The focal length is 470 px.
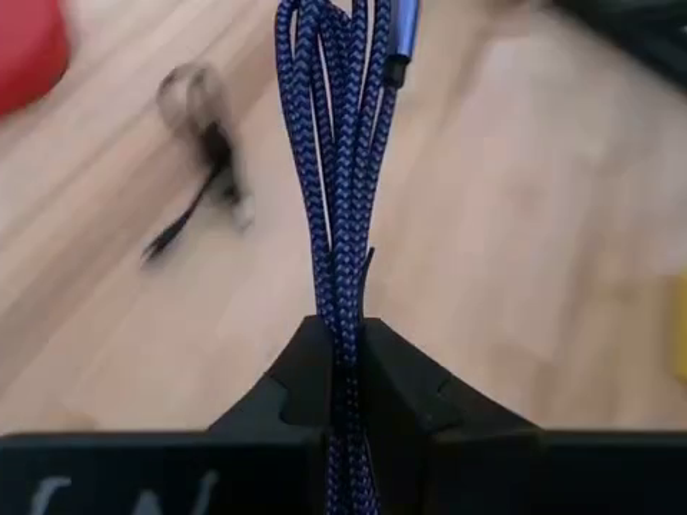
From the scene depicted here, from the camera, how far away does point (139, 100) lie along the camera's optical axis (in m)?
0.28

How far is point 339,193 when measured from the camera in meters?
0.10

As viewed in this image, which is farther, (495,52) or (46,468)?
(495,52)

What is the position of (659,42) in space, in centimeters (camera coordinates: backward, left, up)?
(-48.8, -31.3, 21.5)

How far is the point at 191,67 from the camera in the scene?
303mm

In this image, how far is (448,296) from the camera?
297mm

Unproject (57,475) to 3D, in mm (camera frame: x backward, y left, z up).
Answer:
(-33, 22, -17)

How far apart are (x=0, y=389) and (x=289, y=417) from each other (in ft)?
0.66

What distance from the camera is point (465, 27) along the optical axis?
1.384ft

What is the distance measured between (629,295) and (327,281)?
327 millimetres

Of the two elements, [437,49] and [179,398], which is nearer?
[179,398]

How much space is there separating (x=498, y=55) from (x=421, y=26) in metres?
0.07

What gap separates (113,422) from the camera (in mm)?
205

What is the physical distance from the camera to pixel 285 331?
0.826ft

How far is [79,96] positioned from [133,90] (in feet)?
0.10

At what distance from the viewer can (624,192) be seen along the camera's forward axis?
400 mm

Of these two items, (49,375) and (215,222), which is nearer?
(49,375)
